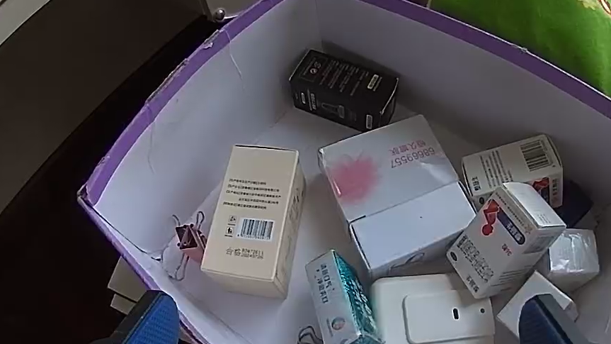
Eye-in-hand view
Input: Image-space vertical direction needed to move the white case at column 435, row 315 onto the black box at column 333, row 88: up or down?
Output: Up.
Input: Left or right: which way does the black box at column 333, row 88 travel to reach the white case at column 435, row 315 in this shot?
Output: Right.
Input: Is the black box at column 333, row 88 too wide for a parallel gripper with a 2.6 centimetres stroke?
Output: Yes.
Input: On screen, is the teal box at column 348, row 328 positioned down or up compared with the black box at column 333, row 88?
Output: Down.
